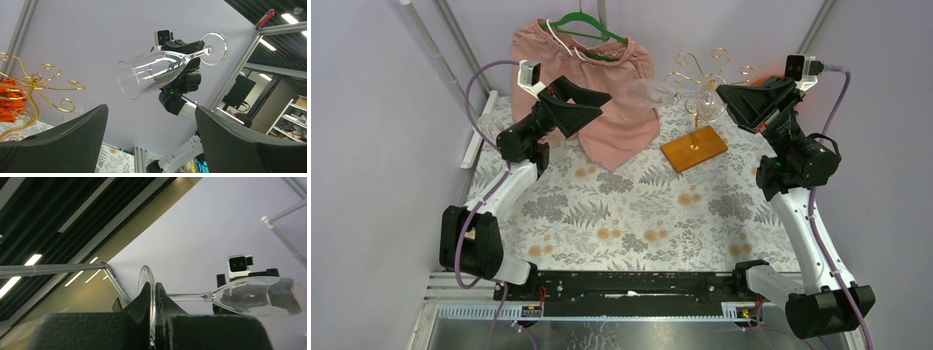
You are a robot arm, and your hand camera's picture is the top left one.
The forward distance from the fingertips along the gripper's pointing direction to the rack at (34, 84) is 17.5 cm.
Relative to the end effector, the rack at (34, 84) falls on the left.
